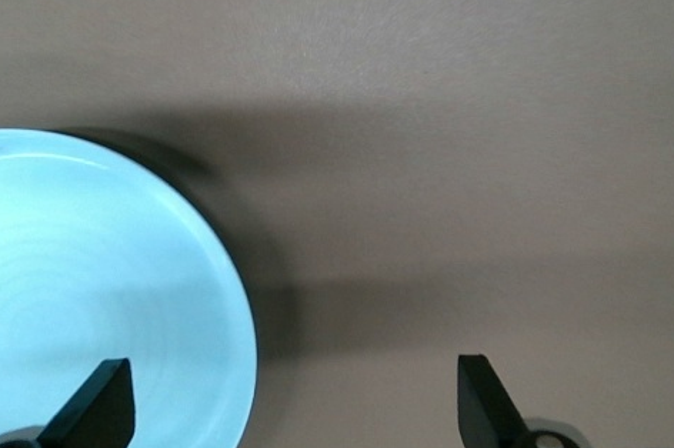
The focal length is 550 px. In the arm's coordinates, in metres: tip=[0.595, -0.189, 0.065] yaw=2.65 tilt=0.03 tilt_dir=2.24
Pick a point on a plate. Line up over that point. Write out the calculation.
Plate: pixel (27, 293)
Spot straight below the gripper: (301, 286)
Gap right in the picture ≈ -0.114 m
Gap up in the picture ≈ -0.001 m
Picture right, in the arm's axes = (cos(yaw), sin(yaw)) = (cos(2.65), sin(2.65)) = (-0.882, 0.472)
Picture up, in the arm's axes = (-sin(yaw), cos(yaw)) = (-0.472, -0.882)
Move = gap right × picture right + gap up × picture up = -0.114 × (-0.882, 0.472) + (-0.001) × (-0.472, -0.882) = (0.101, -0.053) m
Goal = tip + move = (0.595, -0.189) + (0.101, -0.053) = (0.696, -0.242) m
Distance to move = √(0.101² + (-0.053)²) = 0.114 m
Lined up already (within 0.02 m)? 0.114 ≥ 0.02, so no
